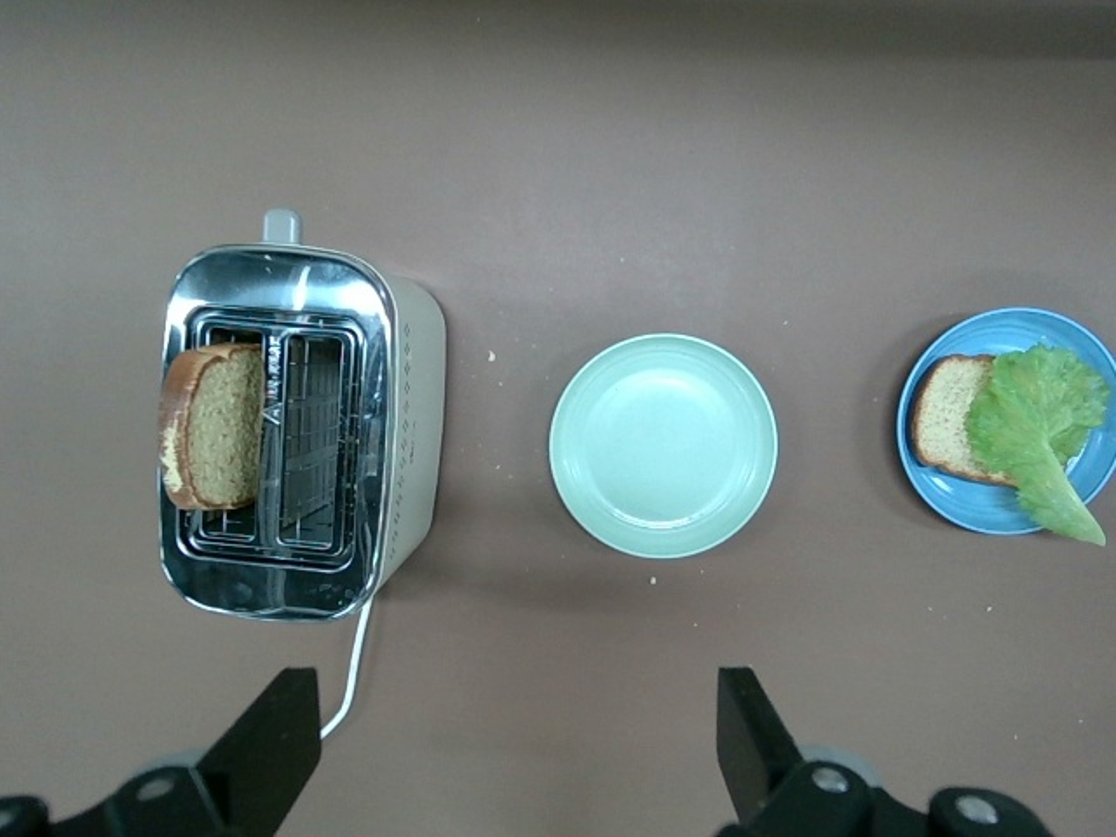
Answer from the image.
(1) Checking: how far is the toaster from my camera right now? [centimetres] Round it. Leave out the unit.
Solution: 43
(2) Longest side of the bread slice at <211, 405> — how long? [centimetres] Round it. Leave out the unit.
Solution: 10
(3) Looking at the picture, what's the actual width of the mint-green plate at <665, 436>? [centimetres] Round it. Leave out the unit.
Solution: 20
(4) I'm trying to tell which is farther from the camera, the bread slice at <211, 405> or the blue plate at <979, 506>.
Solution: blue plate
